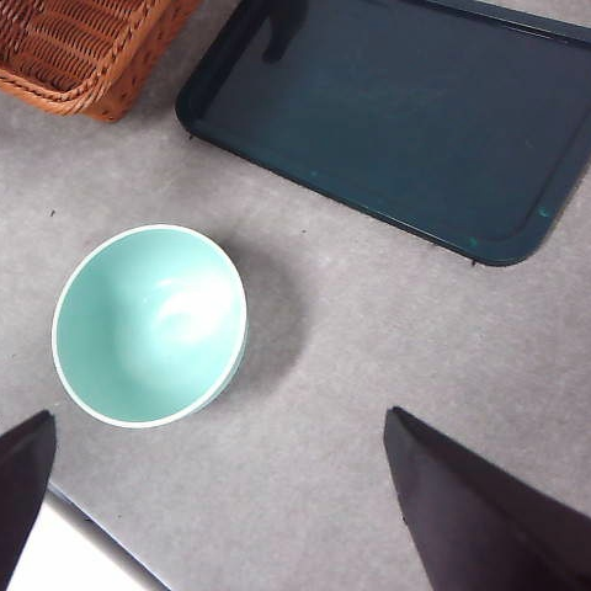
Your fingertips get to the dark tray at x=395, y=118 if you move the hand 115 mm right, 47 mm up and 278 mm forward.
